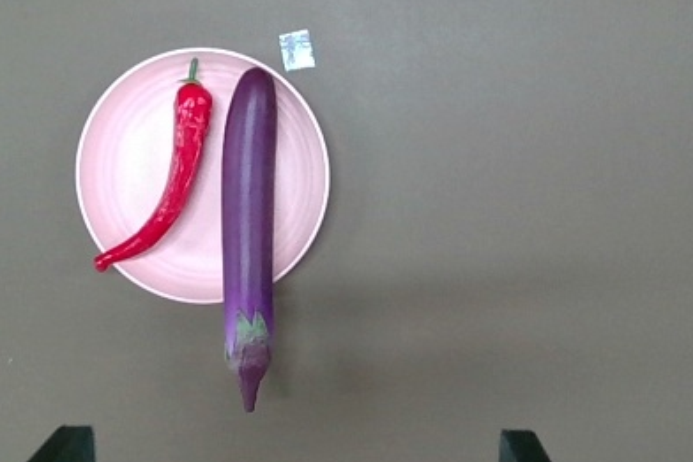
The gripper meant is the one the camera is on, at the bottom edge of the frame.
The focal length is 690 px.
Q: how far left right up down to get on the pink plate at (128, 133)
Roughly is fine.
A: 16 cm left; 7 cm up
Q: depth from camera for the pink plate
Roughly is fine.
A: approximately 55 cm
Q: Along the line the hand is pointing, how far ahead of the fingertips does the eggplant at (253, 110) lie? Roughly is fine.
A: approximately 35 cm
